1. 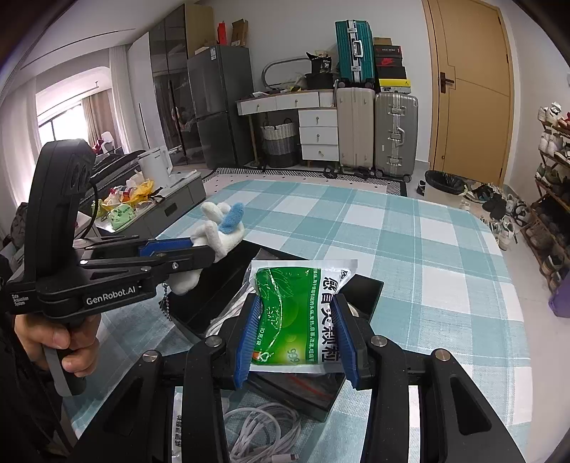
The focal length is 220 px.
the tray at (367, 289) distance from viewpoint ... 189 mm.
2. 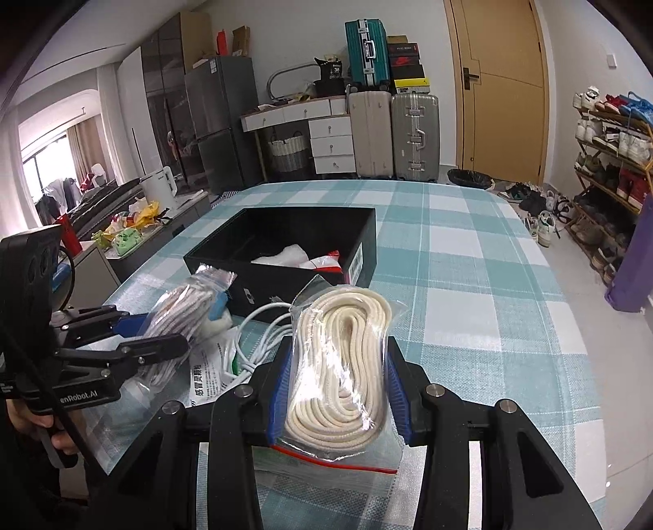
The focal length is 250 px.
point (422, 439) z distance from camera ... 64 mm.
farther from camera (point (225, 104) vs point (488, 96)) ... Point (225, 104).
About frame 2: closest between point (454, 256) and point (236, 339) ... Point (236, 339).
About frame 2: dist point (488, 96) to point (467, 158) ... 656 mm.
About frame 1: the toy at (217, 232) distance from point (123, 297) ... 98 mm.
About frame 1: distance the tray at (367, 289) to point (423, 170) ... 2153 mm.
